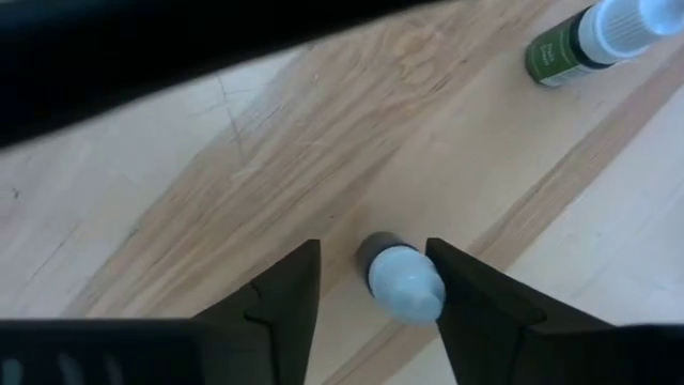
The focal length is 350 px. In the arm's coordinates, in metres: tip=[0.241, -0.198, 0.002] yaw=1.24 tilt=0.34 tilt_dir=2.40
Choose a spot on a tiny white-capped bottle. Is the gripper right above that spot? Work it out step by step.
Tiny white-capped bottle: pixel (404, 280)
Going straight down, the gripper lands at: (376, 256)
Gap right in the picture ≈ 0.002 m
Gap up in the picture ≈ -0.002 m
Picture right, in the arm's axes = (cos(yaw), sin(yaw)) = (cos(1.24), sin(1.24)) = (0.325, 0.946)
Picture up, in the arm's axes = (-sin(yaw), cos(yaw)) = (-0.946, 0.325)
Move = gap right × picture right + gap up × picture up = 0.002 × (0.325, 0.946) + (-0.002) × (-0.946, 0.325) = (0.003, 0.001) m
New position = tip + move = (0.241, -0.198) + (0.003, 0.001) = (0.244, -0.197) m
Distance to move = √(0.003² + 0.001²) = 0.003 m
Lined up (within 0.02 m)? 0.003 < 0.02, so yes
